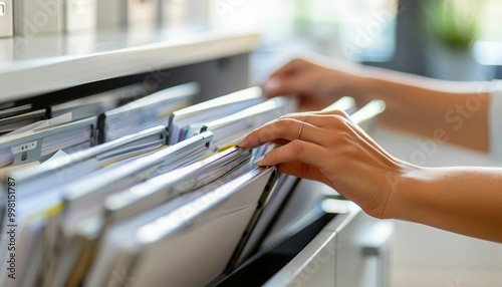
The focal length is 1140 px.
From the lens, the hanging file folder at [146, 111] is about 4.9 ft away.
